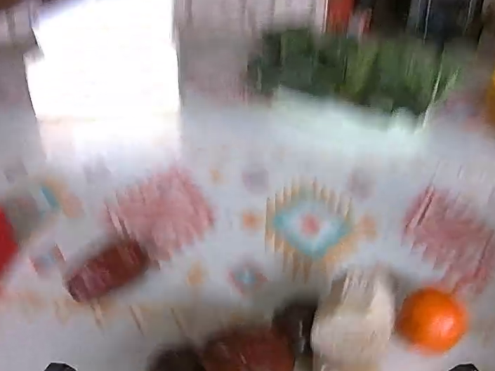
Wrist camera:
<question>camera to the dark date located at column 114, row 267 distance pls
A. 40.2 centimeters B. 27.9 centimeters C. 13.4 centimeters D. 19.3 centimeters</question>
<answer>D</answer>
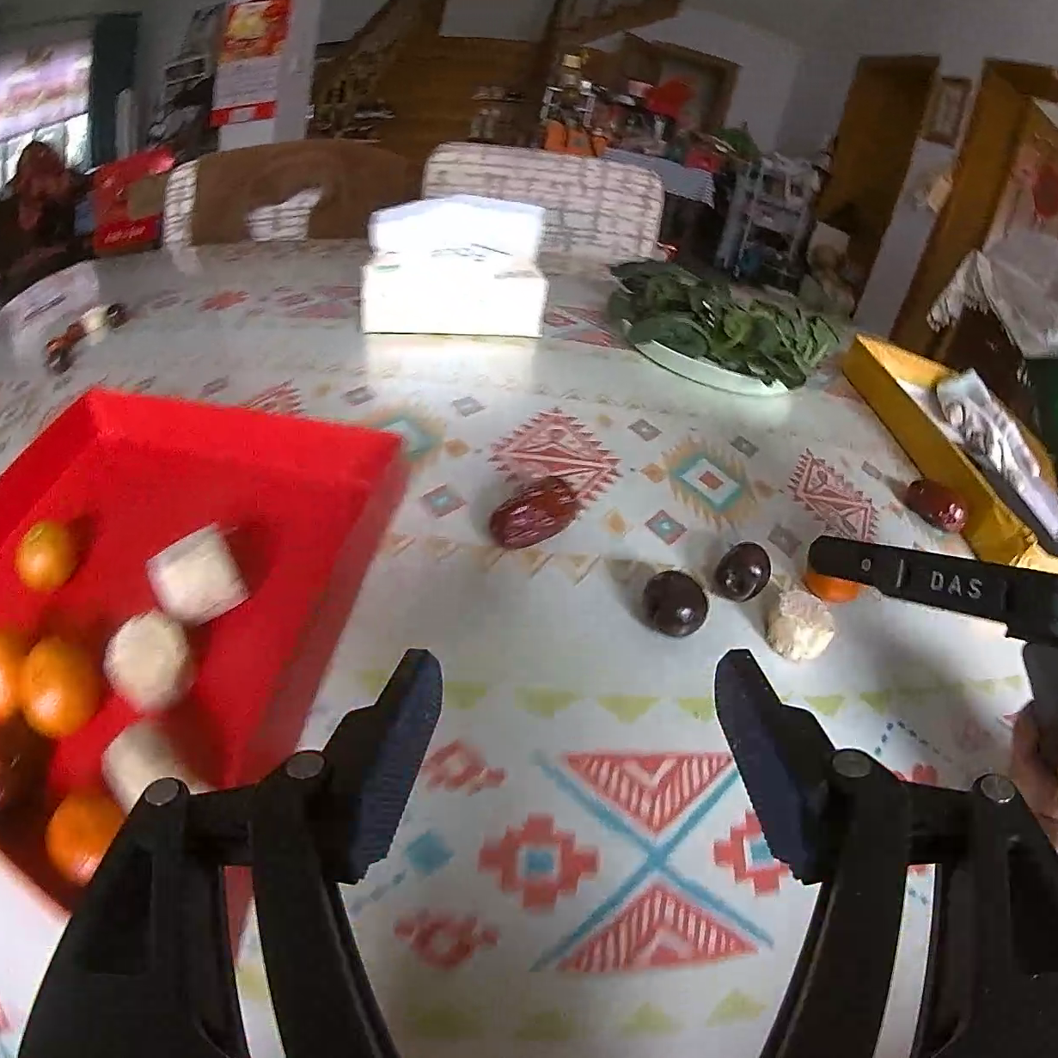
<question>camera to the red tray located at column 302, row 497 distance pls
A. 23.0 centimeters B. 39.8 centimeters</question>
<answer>A</answer>
